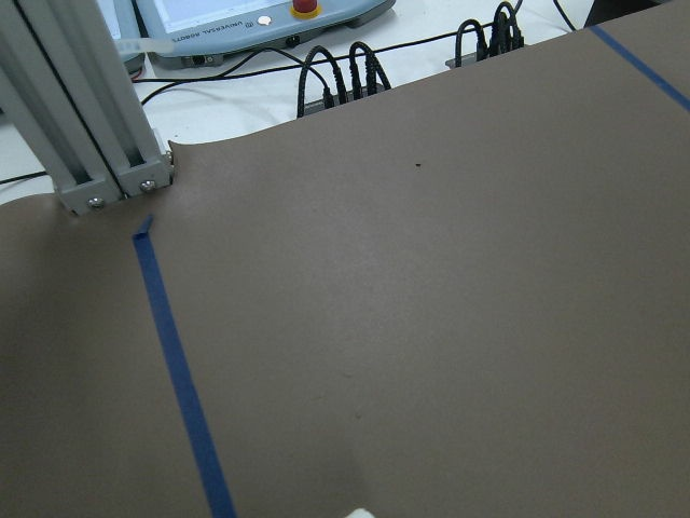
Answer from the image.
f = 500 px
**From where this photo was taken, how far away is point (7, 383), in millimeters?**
Around 257 millimeters.

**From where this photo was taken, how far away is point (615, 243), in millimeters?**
Around 304 millimeters.

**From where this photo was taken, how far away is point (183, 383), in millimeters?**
Around 257 millimeters.

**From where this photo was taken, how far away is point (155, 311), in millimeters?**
Around 280 millimeters.

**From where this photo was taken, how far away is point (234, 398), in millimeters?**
Around 252 millimeters.

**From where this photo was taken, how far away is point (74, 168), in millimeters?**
Around 290 millimeters.

